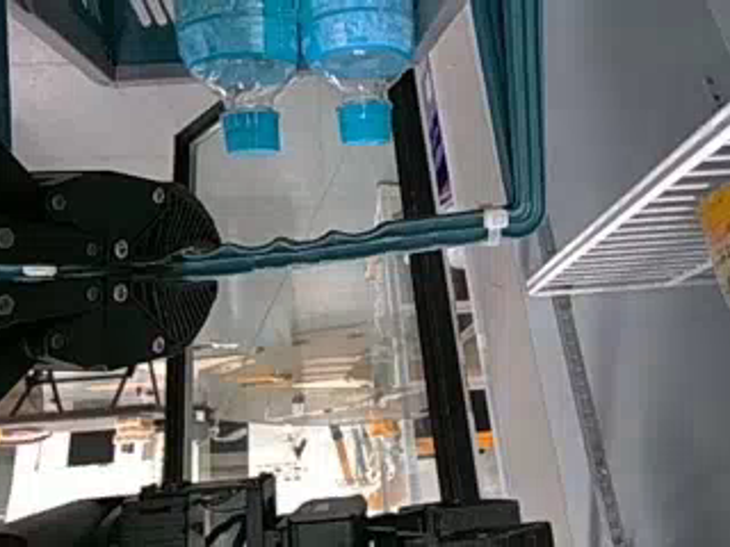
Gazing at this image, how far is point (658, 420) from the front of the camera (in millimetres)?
499

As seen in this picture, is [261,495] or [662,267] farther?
[662,267]

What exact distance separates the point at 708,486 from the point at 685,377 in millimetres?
107

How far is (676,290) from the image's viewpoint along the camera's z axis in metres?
0.543

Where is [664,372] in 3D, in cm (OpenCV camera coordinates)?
(31.9, 10.6, 51.6)

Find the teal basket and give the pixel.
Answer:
[147, 53]

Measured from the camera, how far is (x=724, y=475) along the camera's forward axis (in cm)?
48.5

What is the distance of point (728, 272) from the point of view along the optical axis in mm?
298

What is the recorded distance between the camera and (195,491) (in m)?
0.330

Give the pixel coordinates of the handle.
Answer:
(347, 242)

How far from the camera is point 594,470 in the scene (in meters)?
0.479

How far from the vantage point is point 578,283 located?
492mm

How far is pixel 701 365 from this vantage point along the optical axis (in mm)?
520

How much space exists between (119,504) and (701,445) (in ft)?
1.754

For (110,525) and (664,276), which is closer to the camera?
(110,525)

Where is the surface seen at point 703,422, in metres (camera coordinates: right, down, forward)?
(0.350, 0.155, 0.501)

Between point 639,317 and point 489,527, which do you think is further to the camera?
point 639,317

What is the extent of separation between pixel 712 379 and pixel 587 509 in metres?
0.199

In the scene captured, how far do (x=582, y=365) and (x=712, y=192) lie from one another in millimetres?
250
